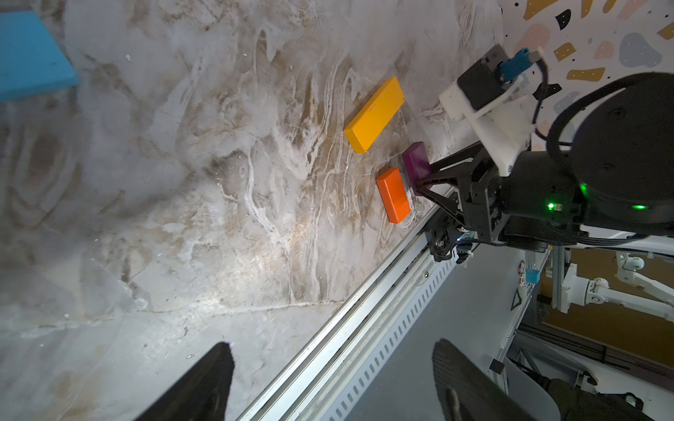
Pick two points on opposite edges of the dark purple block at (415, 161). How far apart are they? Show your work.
Physical size ~ 4.0 cm
Opposite edges: (411, 145), (420, 178)
Size in pixels = sqrt((420 - 411)**2 + (178 - 145)**2) = 34 px
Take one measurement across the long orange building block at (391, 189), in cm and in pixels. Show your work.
Physical size ~ 6.4 cm
Opposite edges: (386, 171), (402, 220)
Size in pixels = sqrt((402 - 386)**2 + (220 - 171)**2) = 52 px
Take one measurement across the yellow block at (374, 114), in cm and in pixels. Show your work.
Physical size ~ 3.3 cm
Opposite edges: (364, 105), (386, 124)
Size in pixels = sqrt((386 - 364)**2 + (124 - 105)**2) = 29 px
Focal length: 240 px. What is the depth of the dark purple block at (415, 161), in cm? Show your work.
Distance from the camera = focal length * physical size / size in pixels = 240 * 4.0 / 34 = 28.2 cm
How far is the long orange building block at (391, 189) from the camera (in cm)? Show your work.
Distance from the camera = focal length * physical size / size in pixels = 240 * 6.4 / 52 = 29.5 cm
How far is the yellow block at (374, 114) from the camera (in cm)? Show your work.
Distance from the camera = focal length * physical size / size in pixels = 240 * 3.3 / 29 = 27.3 cm
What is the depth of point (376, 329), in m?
0.318
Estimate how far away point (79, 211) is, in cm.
14.2
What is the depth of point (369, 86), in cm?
26.8
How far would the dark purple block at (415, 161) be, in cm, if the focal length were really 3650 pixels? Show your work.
Distance from the camera = focal length * physical size / size in pixels = 3650 * 4.0 / 34 = 429.4 cm
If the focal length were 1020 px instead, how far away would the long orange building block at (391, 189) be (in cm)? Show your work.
Distance from the camera = focal length * physical size / size in pixels = 1020 * 6.4 / 52 = 125.5 cm
